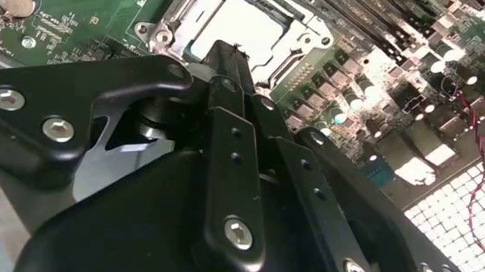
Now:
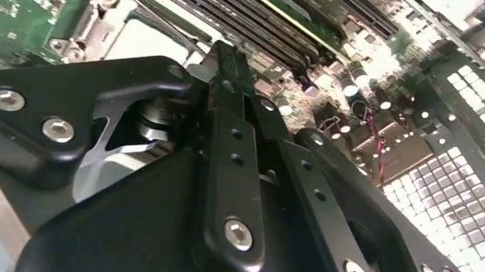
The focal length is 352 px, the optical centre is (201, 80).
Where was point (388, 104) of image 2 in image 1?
[475, 78]
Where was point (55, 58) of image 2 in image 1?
[137, 45]
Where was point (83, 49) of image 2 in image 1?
[173, 31]
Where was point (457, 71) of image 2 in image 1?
out of view
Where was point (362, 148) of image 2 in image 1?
[446, 128]
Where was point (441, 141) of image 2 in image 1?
out of view
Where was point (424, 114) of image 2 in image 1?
out of view
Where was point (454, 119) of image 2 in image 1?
out of view
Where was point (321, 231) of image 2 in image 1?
on the gripper
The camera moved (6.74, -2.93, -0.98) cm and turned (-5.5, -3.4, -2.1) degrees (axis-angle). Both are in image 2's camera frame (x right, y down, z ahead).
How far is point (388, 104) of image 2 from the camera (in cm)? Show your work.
Same point in image 1: (475, 78)
Lens distortion: small
Without the rotation = (475, 78) rotated by (5.5, 3.4, 2.1) degrees = (512, 54)
Shift in x = 512 - 388 = 124 px
Pixels from centre = 512 - 201 = 311 px
Depth = (focal length * move right - pixels from centre * move ahead) / shift = (352 * 6.74 - 311 * (-0.98)) / 124 = (2372.48 - (-304.78)) / 124 = 2677.26 / 124 = 21.6 cm
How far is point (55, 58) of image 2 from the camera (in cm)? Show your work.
Same point in image 1: (137, 45)
Lens distortion: small
Without the rotation = (137, 45) rotated by (5.5, 3.4, 2.1) degrees = (160, 9)
Shift in x = 160 - 55 = 105 px
Pixels from centre = 160 - 201 = -41 px
Depth = (focal length * move right - pixels from centre * move ahead) / shift = (352 * 6.74 - (-41) * (-0.98)) / 105 = (2372.48 - 40.18) / 105 = 2332.3 / 105 = 22.2 cm
